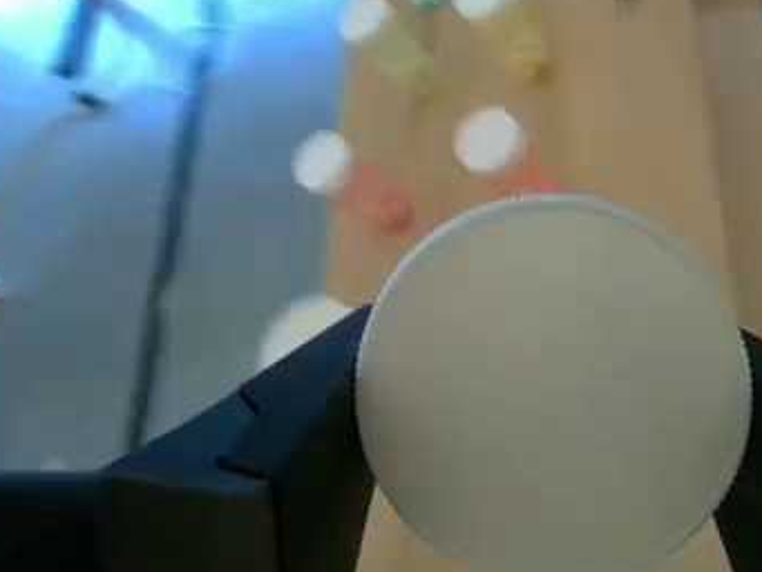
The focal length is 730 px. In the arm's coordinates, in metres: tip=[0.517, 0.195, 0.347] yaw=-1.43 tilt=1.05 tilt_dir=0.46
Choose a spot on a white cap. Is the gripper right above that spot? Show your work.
White cap: at (553, 383)
Where the gripper would land: (541, 344)
Gap right in the picture: about 0.006 m
Gap up in the picture: about -0.012 m
Picture right, in the arm's axes = (cos(yaw), sin(yaw)) = (cos(-1.43), sin(-1.43)) = (0.140, -0.990)
Picture up, in the arm's axes = (-sin(yaw), cos(yaw)) = (0.990, 0.140)
Move = gap right * picture right + gap up * picture up = 0.006 * (0.140, -0.990) + (-0.012) * (0.990, 0.140) = (-0.011, -0.008) m
New position = tip + move = (0.517, 0.195) + (-0.011, -0.008) = (0.506, 0.187) m
Distance to move = sqrt((-0.011)^2 + (-0.008)^2) = 0.014 m
Lined up (within 0.02 m)? 0.014 < 0.02, so yes
